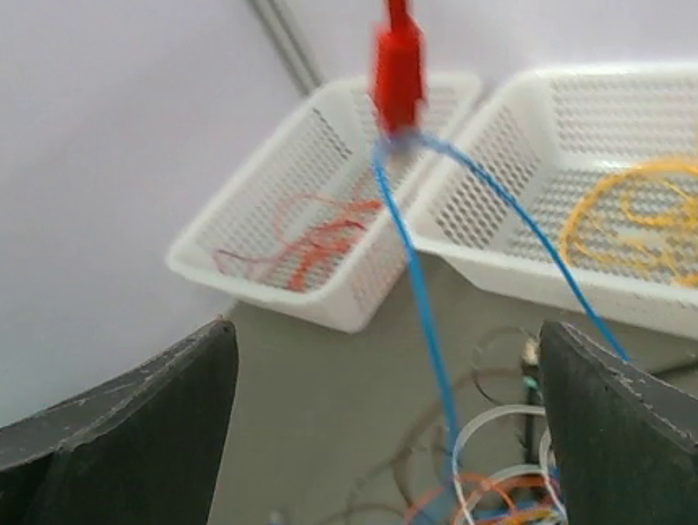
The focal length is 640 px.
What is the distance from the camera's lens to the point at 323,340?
0.676 metres

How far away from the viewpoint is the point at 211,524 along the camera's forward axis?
582 mm

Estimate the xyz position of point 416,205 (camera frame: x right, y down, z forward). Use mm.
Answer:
(64, -53, 594)

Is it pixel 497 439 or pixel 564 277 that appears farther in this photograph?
pixel 497 439

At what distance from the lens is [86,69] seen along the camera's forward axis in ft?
2.293

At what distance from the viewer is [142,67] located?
74.0 centimetres

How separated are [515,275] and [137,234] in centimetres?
46.1

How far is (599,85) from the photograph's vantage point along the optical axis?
616 millimetres

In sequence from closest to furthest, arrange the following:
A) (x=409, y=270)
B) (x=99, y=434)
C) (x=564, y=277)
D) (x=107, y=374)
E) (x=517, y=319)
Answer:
1. (x=99, y=434)
2. (x=564, y=277)
3. (x=517, y=319)
4. (x=409, y=270)
5. (x=107, y=374)

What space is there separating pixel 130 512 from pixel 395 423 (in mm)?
488

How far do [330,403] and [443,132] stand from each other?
29.9 centimetres

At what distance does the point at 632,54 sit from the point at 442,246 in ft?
0.883

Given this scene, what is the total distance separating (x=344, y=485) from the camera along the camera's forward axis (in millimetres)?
545

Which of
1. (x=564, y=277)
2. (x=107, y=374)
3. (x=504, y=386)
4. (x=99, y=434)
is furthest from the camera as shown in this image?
(x=107, y=374)

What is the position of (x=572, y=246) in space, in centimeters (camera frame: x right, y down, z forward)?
(21.6, -1.6, 59.9)

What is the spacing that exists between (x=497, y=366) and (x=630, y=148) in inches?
10.80

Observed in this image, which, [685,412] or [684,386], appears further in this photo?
[684,386]

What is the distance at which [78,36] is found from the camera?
2.255 feet

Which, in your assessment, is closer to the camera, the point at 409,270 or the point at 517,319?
the point at 517,319

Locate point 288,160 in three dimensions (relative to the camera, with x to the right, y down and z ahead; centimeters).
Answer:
(-7.7, -13.2, 82.6)

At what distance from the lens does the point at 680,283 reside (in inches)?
20.11

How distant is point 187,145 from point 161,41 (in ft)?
0.405

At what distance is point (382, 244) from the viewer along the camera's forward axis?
614mm
